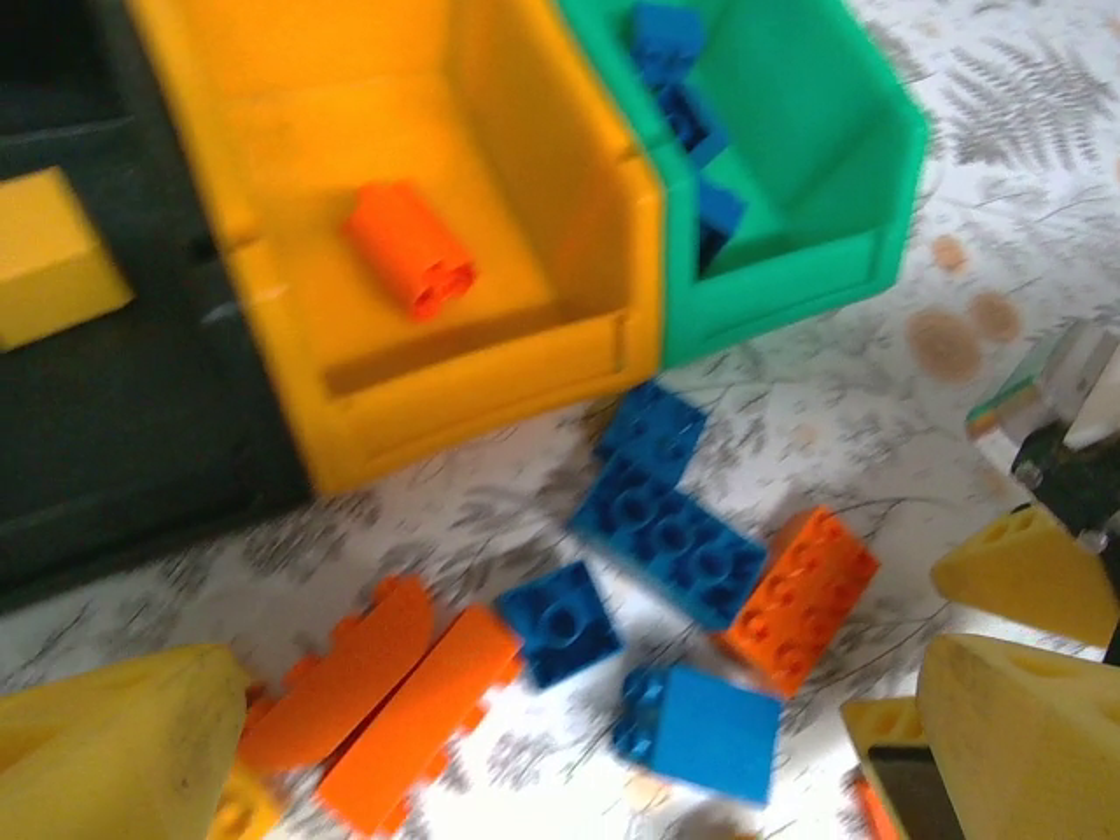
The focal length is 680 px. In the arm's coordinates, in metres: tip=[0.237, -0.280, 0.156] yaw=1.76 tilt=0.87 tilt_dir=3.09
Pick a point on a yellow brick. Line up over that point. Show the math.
Yellow brick: pixel (53, 263)
Spot straight below the gripper: (472, 685)
Offset right in the picture ≈ -0.128 m
Offset up in the picture ≈ 0.115 m
Picture right, in the arm's axes = (cos(yaw), sin(yaw)) = (cos(1.76), sin(1.76)) = (-0.188, 0.982)
Picture up, in the arm's axes = (-sin(yaw), cos(yaw)) = (-0.982, -0.188)
Move = offset right × picture right + offset up × picture up = -0.128 × (-0.188, 0.982) + 0.115 × (-0.982, -0.188) = (-0.089, -0.147) m
Goal = tip + move = (0.237, -0.280) + (-0.089, -0.147) = (0.148, -0.427) m
Length of the move = √((-0.089)² + (-0.147)²) = 0.172 m
Lined up already (within 0.02 m)? 0.172 ≥ 0.02, so no
